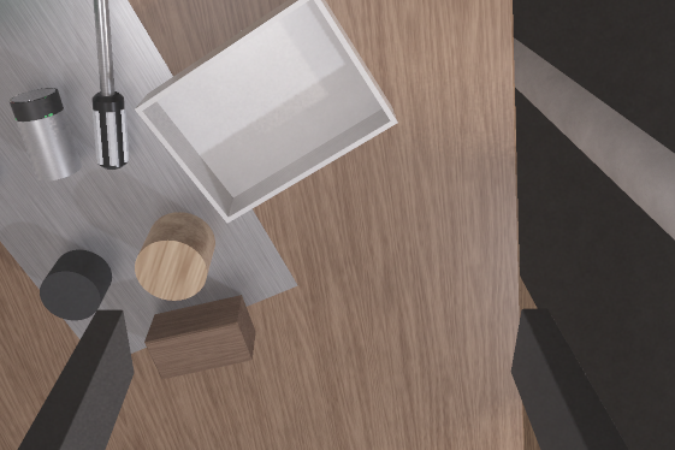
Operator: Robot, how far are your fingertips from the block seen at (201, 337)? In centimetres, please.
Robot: 39.4
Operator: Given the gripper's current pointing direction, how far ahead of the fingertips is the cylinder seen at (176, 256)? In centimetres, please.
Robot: 28.4
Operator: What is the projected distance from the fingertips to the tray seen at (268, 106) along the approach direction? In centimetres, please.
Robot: 32.8
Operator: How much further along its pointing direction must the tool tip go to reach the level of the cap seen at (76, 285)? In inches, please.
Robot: 11.6
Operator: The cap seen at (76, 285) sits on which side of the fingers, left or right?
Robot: left
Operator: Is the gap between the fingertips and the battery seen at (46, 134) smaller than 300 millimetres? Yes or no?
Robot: No
